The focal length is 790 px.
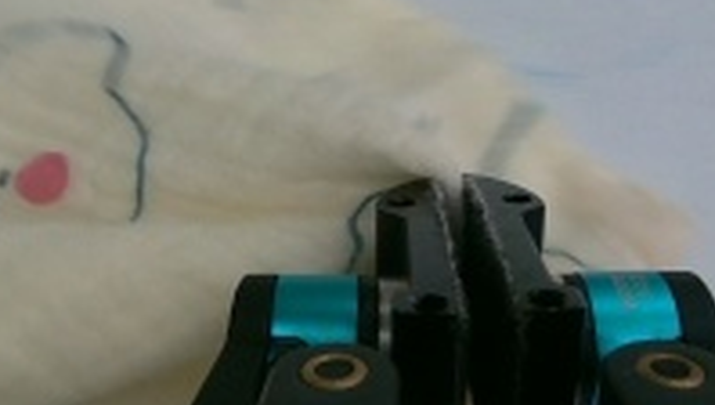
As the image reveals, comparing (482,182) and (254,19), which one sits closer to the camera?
(482,182)

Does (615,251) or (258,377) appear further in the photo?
(615,251)

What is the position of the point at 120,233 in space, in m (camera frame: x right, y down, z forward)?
(-0.030, 0.004, 0.100)

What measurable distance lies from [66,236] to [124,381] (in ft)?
0.07

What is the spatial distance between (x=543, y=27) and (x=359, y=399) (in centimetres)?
10.8

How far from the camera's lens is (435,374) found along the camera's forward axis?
0.08 meters

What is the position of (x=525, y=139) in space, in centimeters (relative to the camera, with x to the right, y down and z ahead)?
(2.7, -1.0, 12.7)

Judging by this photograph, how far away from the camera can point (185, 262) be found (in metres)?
0.10

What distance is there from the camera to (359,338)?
0.08 metres

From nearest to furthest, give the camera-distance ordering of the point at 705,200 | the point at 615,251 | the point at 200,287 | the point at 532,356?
the point at 532,356 < the point at 200,287 < the point at 615,251 < the point at 705,200

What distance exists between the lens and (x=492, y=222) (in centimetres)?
9.2

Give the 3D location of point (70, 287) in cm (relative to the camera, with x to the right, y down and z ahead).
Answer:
(-3.4, 1.0, 9.4)

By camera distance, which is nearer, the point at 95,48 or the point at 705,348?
the point at 705,348

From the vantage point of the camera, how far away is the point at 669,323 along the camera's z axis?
7.9 centimetres

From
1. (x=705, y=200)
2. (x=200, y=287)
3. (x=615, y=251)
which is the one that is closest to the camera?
(x=200, y=287)

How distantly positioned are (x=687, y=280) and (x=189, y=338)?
58mm

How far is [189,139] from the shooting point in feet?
0.37

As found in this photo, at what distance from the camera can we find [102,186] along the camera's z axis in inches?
4.30

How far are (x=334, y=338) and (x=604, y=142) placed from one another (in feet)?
0.27

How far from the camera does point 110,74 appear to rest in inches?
4.61

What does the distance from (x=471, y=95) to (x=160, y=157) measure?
0.05 m

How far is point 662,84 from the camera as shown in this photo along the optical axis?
15.1 centimetres

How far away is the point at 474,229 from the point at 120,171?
0.05 m
